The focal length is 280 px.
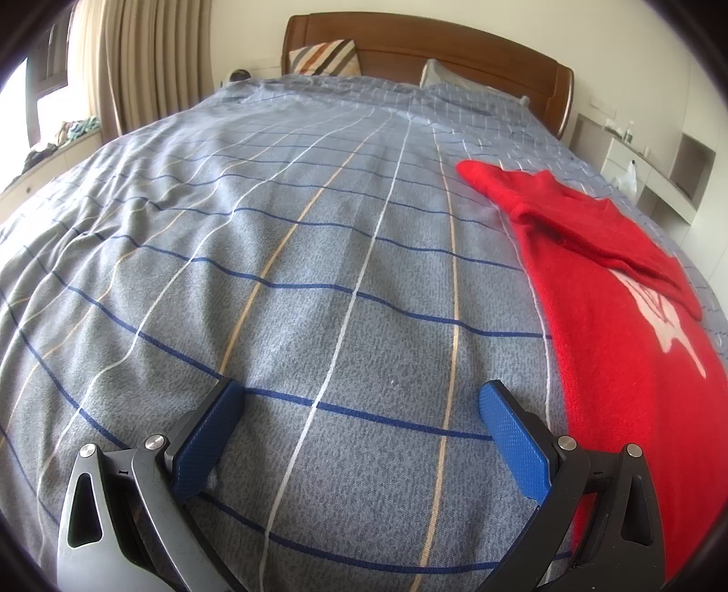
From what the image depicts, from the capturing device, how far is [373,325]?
0.11 meters

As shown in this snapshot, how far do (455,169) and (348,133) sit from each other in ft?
0.52

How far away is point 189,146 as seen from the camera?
27.0 centimetres

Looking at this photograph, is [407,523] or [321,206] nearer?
[407,523]

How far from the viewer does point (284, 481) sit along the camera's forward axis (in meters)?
0.07

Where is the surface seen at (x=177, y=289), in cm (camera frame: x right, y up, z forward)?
(-8.9, 0.6, 11.6)

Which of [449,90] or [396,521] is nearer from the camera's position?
[396,521]

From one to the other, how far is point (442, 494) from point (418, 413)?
0.03m

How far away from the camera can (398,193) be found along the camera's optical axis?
0.21 m

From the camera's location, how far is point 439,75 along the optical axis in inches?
40.66

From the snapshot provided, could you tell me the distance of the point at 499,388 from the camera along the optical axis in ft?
0.29

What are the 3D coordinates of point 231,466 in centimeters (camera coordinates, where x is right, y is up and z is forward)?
(-4.0, -5.2, 7.1)

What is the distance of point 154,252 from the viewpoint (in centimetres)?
13.4

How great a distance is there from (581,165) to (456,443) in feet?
3.31

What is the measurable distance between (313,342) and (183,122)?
649 millimetres

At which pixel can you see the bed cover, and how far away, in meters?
(319, 255), 0.140 meters

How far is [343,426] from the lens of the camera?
83 mm

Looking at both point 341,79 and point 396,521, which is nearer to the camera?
point 396,521
